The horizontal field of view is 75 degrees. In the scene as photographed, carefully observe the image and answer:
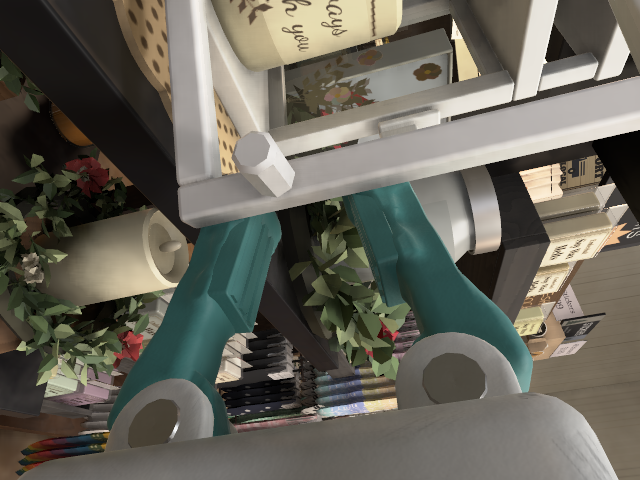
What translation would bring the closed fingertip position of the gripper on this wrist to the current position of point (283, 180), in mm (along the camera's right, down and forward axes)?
(-5, -1, -31)

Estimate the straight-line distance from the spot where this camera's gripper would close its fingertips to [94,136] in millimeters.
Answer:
71

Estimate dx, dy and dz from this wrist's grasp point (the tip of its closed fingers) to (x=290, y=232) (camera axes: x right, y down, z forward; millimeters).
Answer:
(-15, 8, 135)

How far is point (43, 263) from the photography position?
309mm

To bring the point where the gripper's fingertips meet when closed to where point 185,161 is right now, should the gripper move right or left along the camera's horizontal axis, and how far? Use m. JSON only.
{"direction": "left", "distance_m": 0.031}

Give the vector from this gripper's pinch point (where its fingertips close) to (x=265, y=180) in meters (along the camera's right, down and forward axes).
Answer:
(-0.008, 0.000, -0.035)

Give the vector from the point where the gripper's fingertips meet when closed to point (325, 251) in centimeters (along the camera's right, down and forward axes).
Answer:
(0.7, 1.9, 12.1)

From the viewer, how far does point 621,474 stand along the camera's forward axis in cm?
339.8

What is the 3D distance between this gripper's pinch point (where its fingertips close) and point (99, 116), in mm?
67

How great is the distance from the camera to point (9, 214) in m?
0.32

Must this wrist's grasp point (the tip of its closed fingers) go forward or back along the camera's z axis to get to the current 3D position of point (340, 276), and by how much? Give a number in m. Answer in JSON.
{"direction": "forward", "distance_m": 0.140}

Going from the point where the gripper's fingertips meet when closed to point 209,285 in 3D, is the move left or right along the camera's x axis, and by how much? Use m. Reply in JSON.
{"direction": "left", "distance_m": 0.021}

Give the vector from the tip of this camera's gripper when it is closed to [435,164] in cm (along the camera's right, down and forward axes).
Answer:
(2.9, -0.4, -2.9)

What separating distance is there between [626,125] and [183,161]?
101 mm

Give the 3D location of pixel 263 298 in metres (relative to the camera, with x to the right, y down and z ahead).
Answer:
(-0.033, 0.034, 0.243)

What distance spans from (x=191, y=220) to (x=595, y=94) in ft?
0.31

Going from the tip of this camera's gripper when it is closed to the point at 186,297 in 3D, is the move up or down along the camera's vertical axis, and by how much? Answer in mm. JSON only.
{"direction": "down", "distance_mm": 25}

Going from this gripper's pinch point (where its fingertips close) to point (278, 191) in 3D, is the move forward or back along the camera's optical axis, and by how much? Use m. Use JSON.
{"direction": "back", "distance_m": 0.028}

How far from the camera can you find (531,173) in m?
2.44
